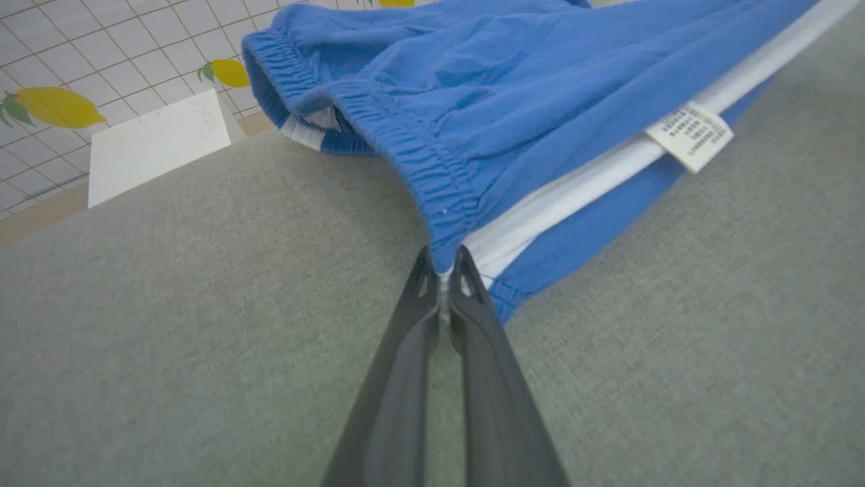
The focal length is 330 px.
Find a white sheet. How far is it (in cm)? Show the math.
Pixel: (155, 145)
Edges: (89, 172), (229, 109)
Size in the image = sqrt((229 - 89)**2 + (172 - 109)**2) = 154 px
True size ~ 25.1 cm
Distance = focal length * true size / size in the image = 330 * 25.1 / 154 = 53.8 cm
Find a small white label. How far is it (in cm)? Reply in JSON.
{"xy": [689, 135], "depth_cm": 13.8}
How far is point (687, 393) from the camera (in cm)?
10.7
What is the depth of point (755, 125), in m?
0.172
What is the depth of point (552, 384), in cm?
11.1
